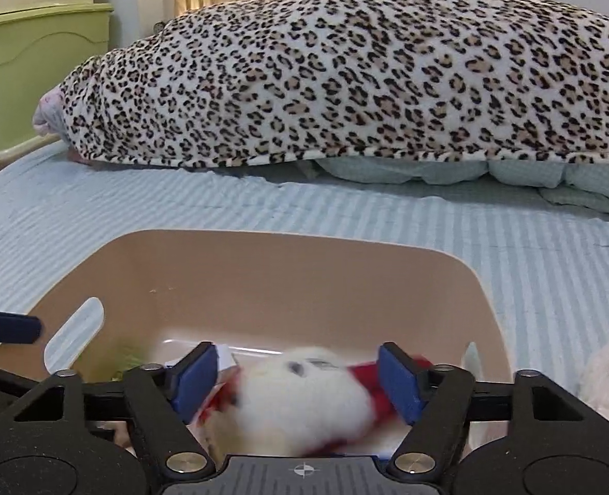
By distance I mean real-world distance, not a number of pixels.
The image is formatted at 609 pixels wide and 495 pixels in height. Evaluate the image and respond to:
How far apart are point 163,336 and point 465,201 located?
0.489 m

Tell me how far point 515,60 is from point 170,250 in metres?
0.534

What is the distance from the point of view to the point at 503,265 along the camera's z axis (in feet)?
1.425

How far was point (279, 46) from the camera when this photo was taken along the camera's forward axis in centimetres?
58.4

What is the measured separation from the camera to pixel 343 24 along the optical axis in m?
0.546

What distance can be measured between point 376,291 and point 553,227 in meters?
0.389

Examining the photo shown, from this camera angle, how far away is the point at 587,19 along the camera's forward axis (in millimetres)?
422

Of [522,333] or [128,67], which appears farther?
[128,67]

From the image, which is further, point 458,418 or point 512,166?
point 512,166

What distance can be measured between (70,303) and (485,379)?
293mm

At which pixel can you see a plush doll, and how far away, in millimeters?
(305, 399), 123 millimeters

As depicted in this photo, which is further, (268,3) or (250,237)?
(268,3)

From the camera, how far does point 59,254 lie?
1.601ft

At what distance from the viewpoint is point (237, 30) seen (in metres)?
0.646

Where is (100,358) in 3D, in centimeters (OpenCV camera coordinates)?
(-17.3, 9.3, 28.7)

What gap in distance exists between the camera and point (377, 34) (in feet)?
1.742

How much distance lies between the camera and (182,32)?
0.718 m

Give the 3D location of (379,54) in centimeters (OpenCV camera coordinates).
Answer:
(11.4, -29.5, 53.3)
